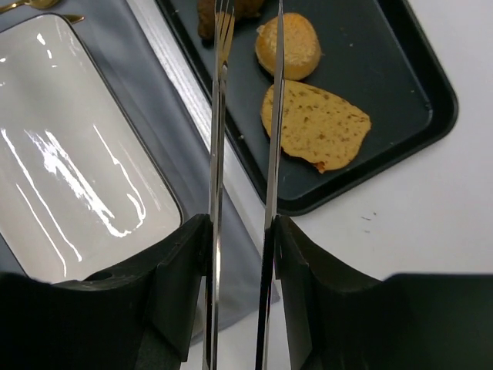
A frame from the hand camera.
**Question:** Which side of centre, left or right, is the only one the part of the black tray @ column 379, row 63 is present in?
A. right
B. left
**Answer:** A. right

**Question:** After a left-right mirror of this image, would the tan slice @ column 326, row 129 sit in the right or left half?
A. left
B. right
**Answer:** A. left

